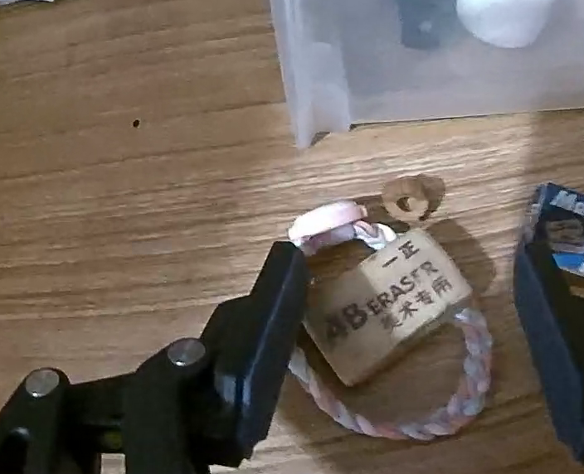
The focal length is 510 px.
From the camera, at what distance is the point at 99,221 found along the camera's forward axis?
0.524ft

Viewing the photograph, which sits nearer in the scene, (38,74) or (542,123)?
(542,123)

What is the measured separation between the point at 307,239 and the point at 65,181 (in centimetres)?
9.2

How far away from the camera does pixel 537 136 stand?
0.153 m

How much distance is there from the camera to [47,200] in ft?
0.545

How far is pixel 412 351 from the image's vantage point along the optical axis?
0.423 ft

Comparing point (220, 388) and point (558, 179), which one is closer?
point (220, 388)

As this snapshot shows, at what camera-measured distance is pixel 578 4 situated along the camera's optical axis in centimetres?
11.0

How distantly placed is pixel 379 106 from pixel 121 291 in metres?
0.098

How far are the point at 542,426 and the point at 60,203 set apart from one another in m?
0.162

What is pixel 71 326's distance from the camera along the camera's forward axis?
144mm

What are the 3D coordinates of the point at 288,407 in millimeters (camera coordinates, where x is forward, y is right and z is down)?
(127, -3, 44)

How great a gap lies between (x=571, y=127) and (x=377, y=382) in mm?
108

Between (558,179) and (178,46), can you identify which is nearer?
(558,179)

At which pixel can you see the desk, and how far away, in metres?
[79,172], 0.170 metres

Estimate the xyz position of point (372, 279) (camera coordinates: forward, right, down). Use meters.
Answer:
(0.126, 0.020, 0.011)

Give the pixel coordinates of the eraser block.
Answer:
(391, 312)

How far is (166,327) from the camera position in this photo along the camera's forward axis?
141mm

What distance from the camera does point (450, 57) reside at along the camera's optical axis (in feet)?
0.432
